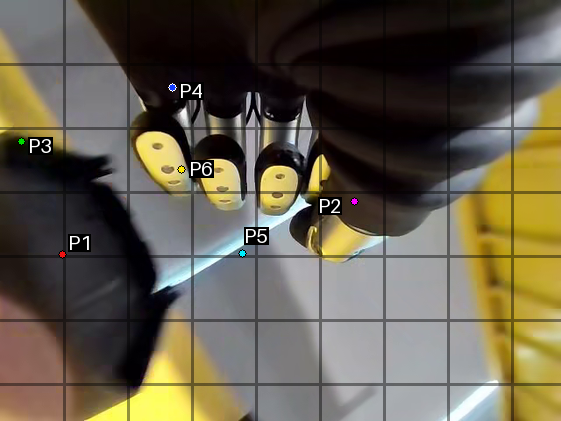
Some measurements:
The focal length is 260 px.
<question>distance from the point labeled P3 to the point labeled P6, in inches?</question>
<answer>3.8 inches</answer>
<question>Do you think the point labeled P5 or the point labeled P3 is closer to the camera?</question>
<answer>The point labeled P3</answer>
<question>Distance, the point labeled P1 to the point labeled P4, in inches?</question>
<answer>4.2 inches</answer>
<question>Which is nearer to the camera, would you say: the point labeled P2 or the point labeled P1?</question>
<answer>The point labeled P2</answer>
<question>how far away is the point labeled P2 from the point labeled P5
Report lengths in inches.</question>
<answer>27.0 inches</answer>
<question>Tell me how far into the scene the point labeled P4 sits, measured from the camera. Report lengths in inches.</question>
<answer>3.2 inches</answer>
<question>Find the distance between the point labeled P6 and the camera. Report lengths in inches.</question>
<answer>4.5 inches</answer>
